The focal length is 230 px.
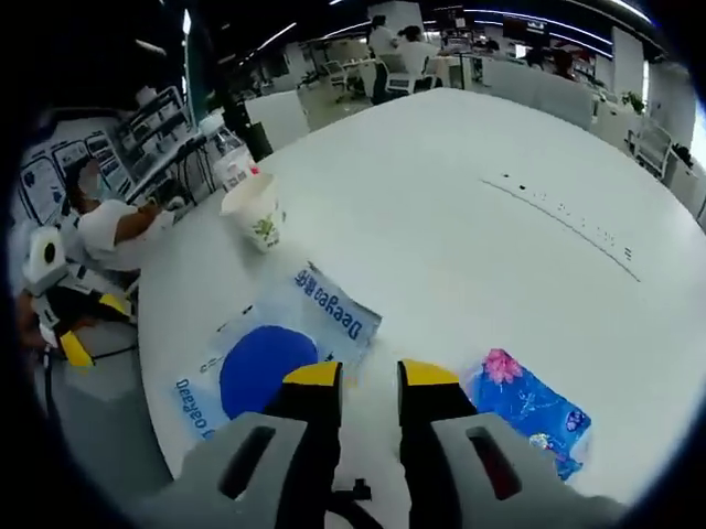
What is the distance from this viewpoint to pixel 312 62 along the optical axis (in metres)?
3.59

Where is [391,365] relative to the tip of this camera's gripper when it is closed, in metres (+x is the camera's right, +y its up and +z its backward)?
(0.011, -0.029, -0.042)

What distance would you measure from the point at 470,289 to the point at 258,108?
77.45 inches

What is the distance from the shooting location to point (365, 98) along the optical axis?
3416 millimetres

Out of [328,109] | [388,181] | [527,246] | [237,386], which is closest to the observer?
[237,386]

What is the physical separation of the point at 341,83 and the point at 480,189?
4.66 meters

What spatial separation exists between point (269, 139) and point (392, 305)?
190.8 centimetres

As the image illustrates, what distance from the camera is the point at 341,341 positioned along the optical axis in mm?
178

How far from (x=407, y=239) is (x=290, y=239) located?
144 millimetres

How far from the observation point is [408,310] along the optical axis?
0.646 feet

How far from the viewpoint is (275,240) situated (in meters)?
0.26

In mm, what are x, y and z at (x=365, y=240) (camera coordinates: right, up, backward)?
(3, 20, -258)

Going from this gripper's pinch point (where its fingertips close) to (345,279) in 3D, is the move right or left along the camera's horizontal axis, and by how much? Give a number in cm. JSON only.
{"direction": "left", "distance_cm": 2.8}

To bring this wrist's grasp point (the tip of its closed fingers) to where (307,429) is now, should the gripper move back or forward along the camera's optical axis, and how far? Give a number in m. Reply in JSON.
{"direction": "back", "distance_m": 0.075}

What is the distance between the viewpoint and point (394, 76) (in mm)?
2076

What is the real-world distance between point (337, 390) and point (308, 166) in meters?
0.41

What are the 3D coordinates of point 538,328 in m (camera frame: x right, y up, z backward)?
(0.154, -0.062, -0.155)

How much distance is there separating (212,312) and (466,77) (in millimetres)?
3953

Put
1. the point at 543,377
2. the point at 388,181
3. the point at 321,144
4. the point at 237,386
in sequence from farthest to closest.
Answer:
the point at 321,144 → the point at 388,181 → the point at 237,386 → the point at 543,377

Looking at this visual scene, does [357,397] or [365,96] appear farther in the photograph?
[365,96]

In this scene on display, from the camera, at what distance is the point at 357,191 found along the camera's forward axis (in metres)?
0.32

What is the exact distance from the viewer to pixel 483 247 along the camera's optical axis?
0.22 metres

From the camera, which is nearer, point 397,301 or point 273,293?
point 397,301

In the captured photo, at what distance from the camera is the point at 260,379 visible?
16.4 centimetres

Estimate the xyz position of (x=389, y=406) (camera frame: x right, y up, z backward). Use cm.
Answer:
(2.0, -11.0, -14.9)

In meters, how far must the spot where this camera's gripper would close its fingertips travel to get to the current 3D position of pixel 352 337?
0.05

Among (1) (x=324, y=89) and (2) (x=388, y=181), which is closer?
(2) (x=388, y=181)
